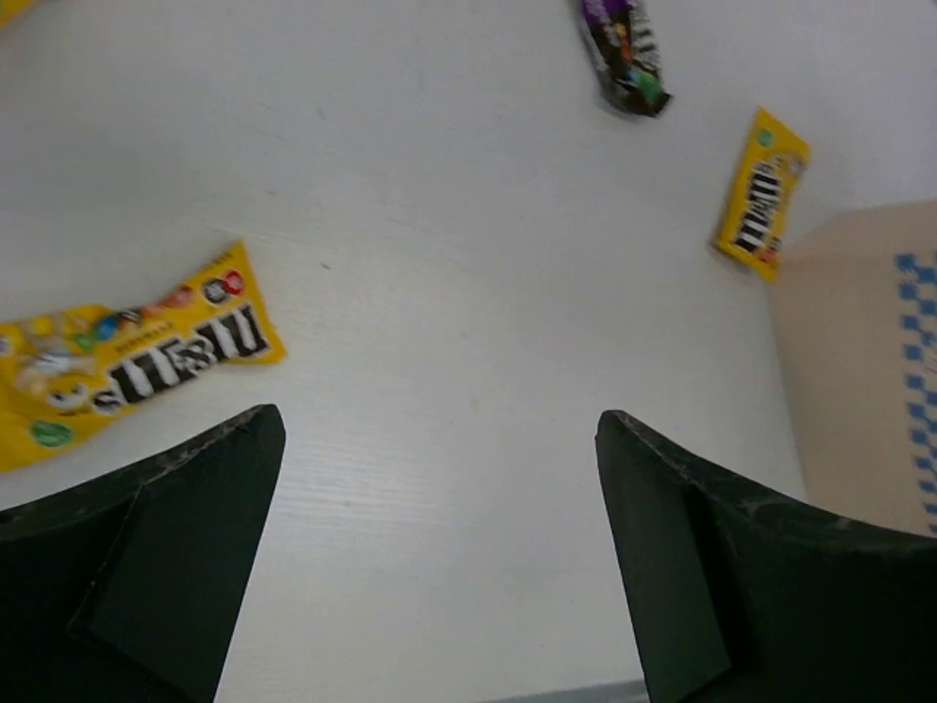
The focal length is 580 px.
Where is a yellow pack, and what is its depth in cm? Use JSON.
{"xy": [776, 157], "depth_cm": 47.7}
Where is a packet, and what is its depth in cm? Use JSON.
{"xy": [612, 25], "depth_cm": 37.5}
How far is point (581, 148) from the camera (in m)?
0.394
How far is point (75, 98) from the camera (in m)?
0.256
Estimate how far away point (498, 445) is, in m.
0.380
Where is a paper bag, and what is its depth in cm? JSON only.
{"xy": [854, 296], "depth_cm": 44.0}
